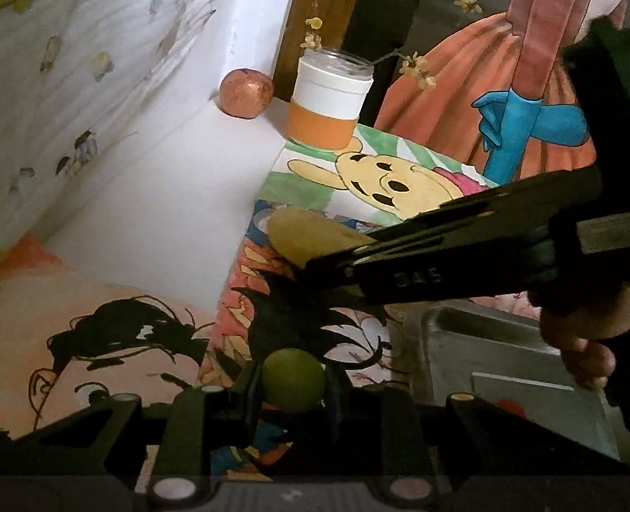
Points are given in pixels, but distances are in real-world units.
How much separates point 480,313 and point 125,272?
0.244 meters

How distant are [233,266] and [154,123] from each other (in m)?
0.190

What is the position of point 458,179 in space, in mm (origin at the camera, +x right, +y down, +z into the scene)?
(188, -101, 499)

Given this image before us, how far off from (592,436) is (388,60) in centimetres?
66.8

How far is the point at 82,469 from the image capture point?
5.7 cm

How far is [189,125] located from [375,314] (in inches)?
11.49

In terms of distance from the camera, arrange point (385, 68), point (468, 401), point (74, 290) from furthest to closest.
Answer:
point (385, 68), point (74, 290), point (468, 401)

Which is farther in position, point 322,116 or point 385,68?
point 385,68

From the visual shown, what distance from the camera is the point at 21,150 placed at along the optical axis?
0.151 metres

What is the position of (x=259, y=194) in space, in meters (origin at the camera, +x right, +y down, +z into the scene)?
(-0.047, -0.052, 0.338)

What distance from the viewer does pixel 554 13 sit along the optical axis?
1.794 feet

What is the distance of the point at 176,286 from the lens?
232mm

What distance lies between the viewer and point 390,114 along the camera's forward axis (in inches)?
28.98

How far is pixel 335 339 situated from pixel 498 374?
0.395 feet

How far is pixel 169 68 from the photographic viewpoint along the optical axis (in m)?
0.281

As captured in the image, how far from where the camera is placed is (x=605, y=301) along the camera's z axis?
135mm

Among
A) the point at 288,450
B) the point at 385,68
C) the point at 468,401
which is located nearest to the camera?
the point at 468,401

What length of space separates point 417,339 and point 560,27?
2.305 feet

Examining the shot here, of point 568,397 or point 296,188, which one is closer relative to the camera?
point 568,397

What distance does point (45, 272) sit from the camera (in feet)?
0.647

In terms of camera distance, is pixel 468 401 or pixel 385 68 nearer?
pixel 468 401

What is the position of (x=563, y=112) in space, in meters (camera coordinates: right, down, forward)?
(0.497, -0.289, 0.654)

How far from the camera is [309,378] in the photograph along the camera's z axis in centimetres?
12.9
